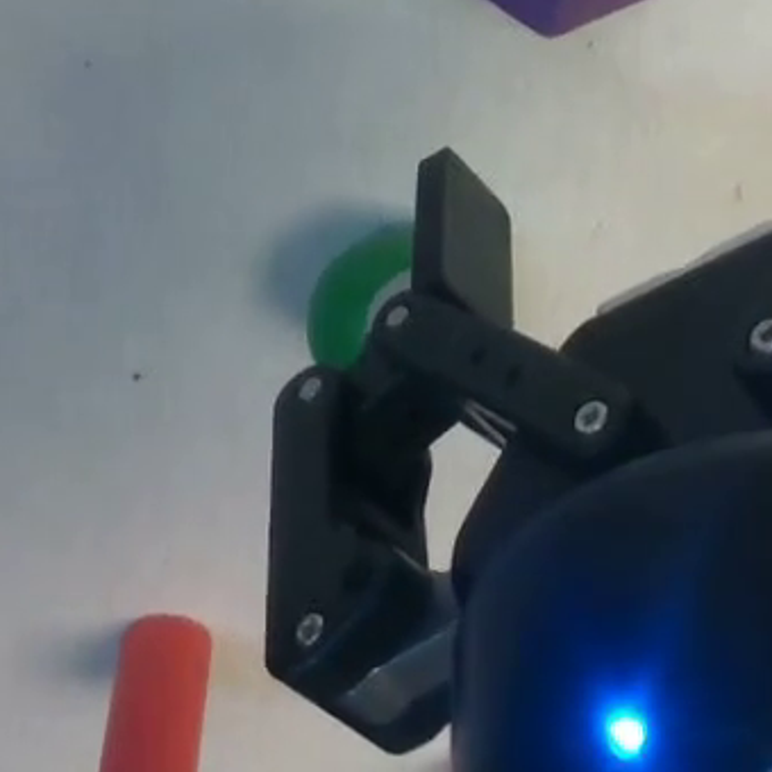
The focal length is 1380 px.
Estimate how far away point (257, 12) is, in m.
0.306
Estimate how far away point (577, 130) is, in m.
0.330
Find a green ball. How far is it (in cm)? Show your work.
Pixel: (366, 275)
Endpoints: (311, 355), (403, 225)
Apparent span = √((403 − 311)² + (355 − 225)²) = 159 px
Real span ≈ 3.9 cm
Distance = focal length × real span ÷ apparent span = 1380 × 3.9 ÷ 159 = 33.8 cm
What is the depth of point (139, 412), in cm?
38.5
